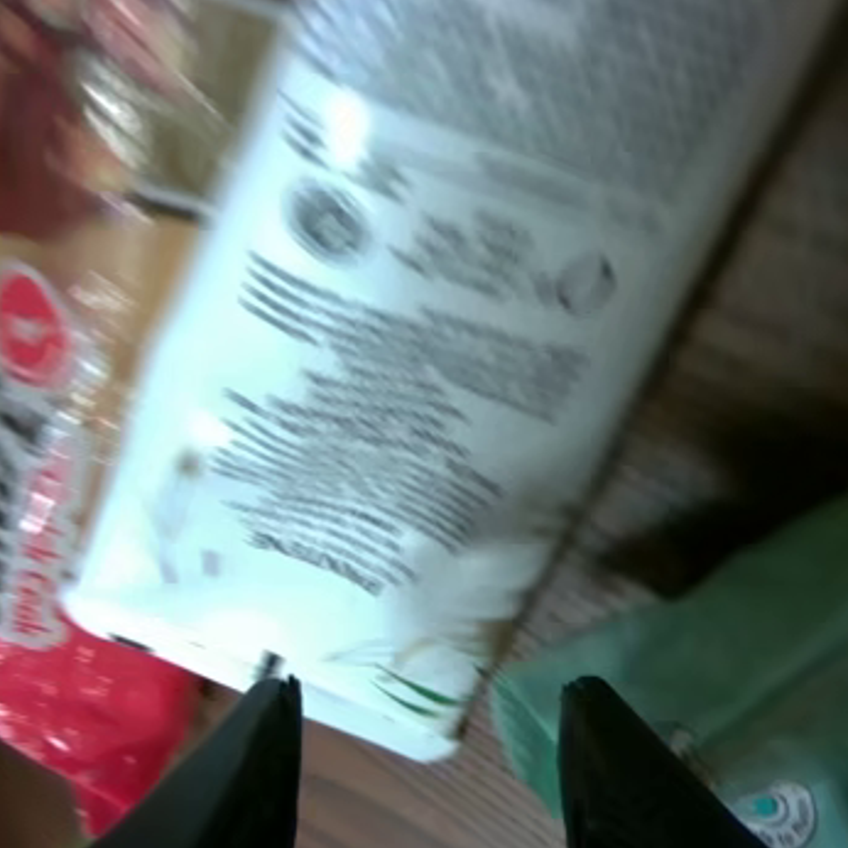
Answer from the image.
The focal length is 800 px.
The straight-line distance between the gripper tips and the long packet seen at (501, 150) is 6 centimetres.
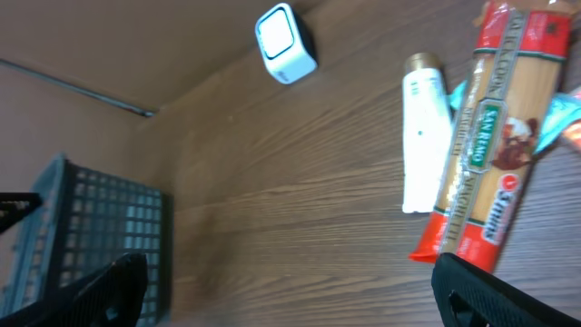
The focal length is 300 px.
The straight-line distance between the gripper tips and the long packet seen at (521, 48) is 35 centimetres.
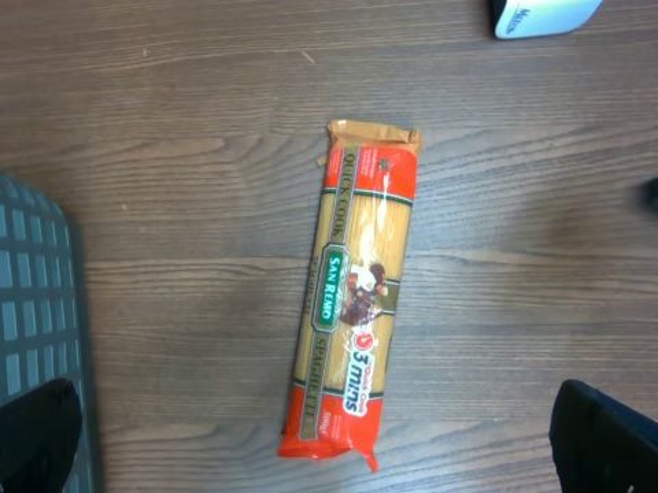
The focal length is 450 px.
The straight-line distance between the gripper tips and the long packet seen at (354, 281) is 31 centimetres.
